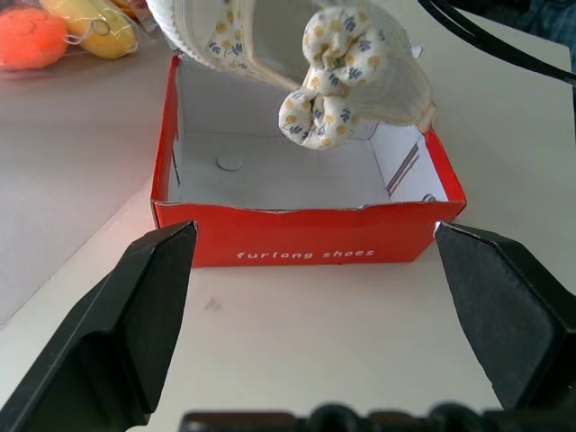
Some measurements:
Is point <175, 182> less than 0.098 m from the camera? Nope
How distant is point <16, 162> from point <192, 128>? Around 0.13 m
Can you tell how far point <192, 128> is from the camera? Around 0.28 m
